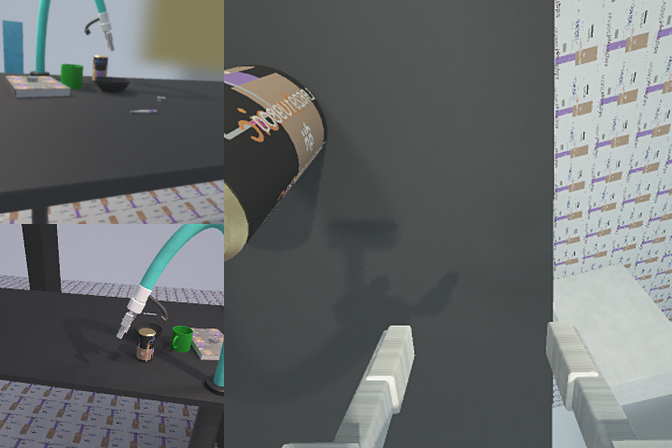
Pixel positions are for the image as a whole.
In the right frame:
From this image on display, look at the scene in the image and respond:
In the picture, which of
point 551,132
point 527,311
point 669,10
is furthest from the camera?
point 669,10

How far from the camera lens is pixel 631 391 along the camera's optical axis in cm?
134.5

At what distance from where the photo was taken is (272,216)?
24.9 cm

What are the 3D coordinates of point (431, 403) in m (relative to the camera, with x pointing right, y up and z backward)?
(-0.035, -0.385, -0.564)

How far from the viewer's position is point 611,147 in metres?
1.212

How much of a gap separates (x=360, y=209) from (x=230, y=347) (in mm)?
297

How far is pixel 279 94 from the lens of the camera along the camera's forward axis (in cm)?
15.5

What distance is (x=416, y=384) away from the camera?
1.636ft

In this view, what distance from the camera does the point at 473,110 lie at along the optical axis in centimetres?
20.3

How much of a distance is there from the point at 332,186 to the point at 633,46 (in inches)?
50.37

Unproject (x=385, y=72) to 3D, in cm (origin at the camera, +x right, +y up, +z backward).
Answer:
(-4.3, 10.6, -18.5)

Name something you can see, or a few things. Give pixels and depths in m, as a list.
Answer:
- can (233, 156): 0.109 m

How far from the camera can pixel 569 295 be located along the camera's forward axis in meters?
1.673

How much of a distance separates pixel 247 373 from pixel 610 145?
1.479 metres

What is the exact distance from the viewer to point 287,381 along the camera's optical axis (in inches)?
17.44

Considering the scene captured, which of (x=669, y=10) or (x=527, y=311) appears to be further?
(x=669, y=10)

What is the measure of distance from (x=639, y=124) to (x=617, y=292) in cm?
103.4

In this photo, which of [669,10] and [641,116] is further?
[641,116]
